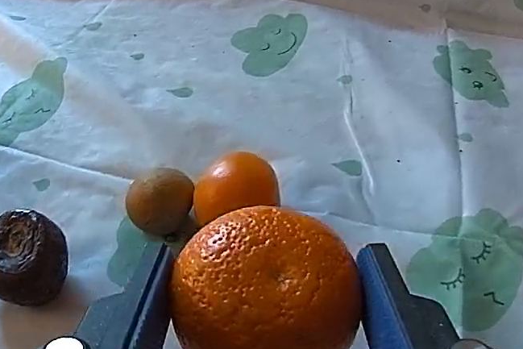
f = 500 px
**Grasp planning: width of the small brown fruit located at column 159, row 198? Tell me briefly.**
About 2.6cm.

**Which one is less deep in the scene, the orange located at column 267, row 301 or the dark round fruit located at column 25, row 249? Tell me briefly.**
The orange, it seems.

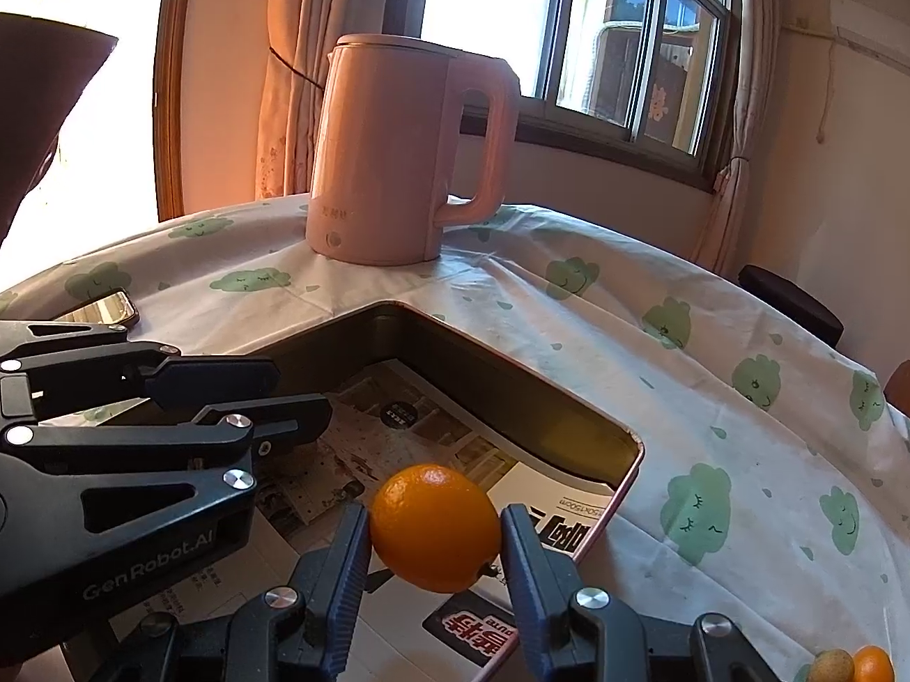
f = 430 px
**Grasp planning: width of the large orange located at column 433, row 523? Tell me briefly.**
About 3.6cm.

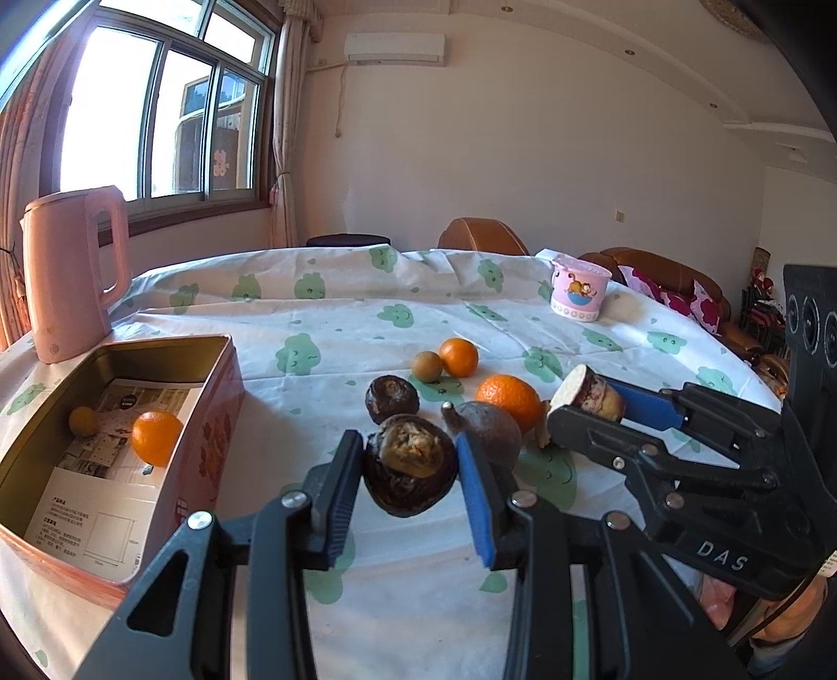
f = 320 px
**Grasp planning: width of the dark fruit located at column 411, row 466? Tell me briefly.**
About 3.6cm.

